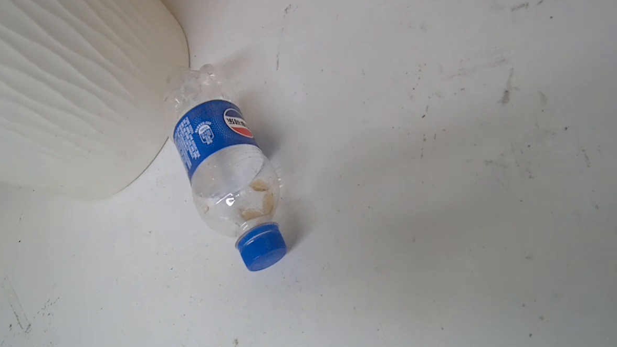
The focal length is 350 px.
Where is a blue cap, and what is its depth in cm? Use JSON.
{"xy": [262, 242], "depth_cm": 22.7}
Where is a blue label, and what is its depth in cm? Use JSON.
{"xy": [213, 128], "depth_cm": 24.4}
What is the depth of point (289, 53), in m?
0.299
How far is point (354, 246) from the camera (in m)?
0.235
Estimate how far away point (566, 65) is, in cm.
20.4
